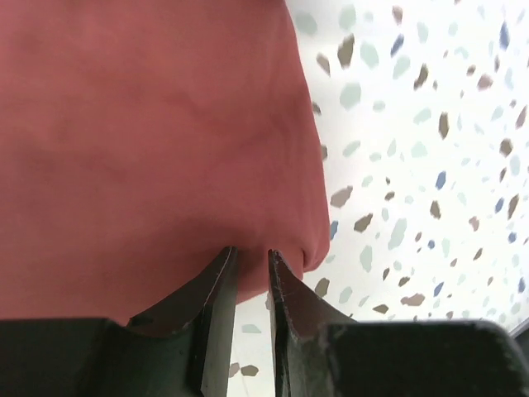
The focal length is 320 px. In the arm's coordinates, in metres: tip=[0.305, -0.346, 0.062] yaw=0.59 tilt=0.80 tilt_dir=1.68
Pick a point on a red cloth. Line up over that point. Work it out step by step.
Red cloth: at (160, 144)
Where the gripper would land: (235, 241)
Gap right in the picture ≈ -0.034 m
Gap up in the picture ≈ 0.049 m
Picture right, in the arm's axes = (cos(yaw), sin(yaw)) = (cos(0.59), sin(0.59)) = (0.831, 0.556)
Picture up, in the arm's axes = (-sin(yaw), cos(yaw)) = (-0.556, 0.831)
Move = gap right × picture right + gap up × picture up = -0.034 × (0.831, 0.556) + 0.049 × (-0.556, 0.831) = (-0.055, 0.022) m
New position = tip + move = (0.305, -0.346) + (-0.055, 0.022) = (0.250, -0.324) m
Distance to move = √((-0.055)² + 0.022²) = 0.059 m
Lined up before moving (within 0.02 m)? 0.059 ≥ 0.02, so no
